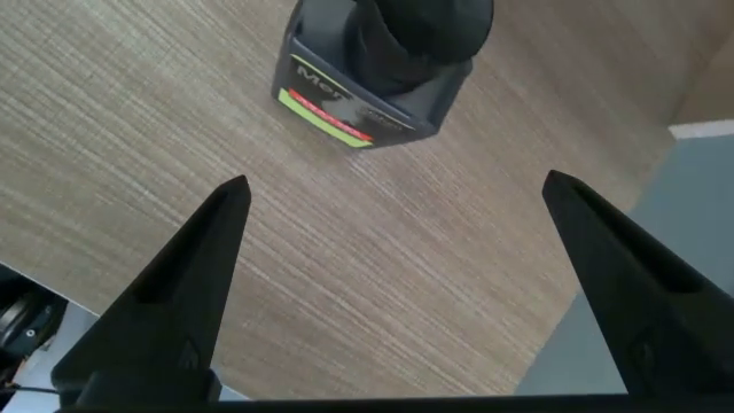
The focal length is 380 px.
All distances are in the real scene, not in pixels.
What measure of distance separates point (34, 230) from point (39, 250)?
1.1 centimetres

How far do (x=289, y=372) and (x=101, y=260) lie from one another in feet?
0.40

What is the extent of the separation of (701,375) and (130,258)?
22.8 cm

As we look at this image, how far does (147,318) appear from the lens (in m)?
0.07

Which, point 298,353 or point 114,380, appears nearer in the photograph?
point 114,380

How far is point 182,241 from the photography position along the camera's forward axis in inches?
3.56

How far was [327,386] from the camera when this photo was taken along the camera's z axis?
238mm

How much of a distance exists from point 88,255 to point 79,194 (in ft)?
0.10

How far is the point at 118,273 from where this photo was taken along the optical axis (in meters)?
0.20

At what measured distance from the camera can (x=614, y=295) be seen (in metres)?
0.09

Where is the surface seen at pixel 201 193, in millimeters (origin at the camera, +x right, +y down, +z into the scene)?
(-89, -5, 201)

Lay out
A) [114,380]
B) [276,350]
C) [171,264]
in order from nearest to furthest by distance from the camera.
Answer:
[114,380] → [171,264] → [276,350]

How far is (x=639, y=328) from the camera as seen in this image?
0.08 metres

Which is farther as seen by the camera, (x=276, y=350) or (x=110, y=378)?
(x=276, y=350)

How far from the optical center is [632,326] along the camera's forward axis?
84 millimetres

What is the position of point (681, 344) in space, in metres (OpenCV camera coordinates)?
(0.060, 0.027, 0.070)

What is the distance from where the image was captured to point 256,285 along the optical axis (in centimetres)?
22.1

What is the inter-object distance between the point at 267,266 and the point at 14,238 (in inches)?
4.84

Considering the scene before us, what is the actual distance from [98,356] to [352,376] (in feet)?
0.67

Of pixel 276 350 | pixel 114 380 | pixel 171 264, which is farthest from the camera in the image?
pixel 276 350

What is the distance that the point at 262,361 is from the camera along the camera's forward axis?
0.22 metres

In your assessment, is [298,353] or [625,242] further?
[298,353]

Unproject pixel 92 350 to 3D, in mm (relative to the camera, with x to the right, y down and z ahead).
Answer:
(-48, 26, 65)
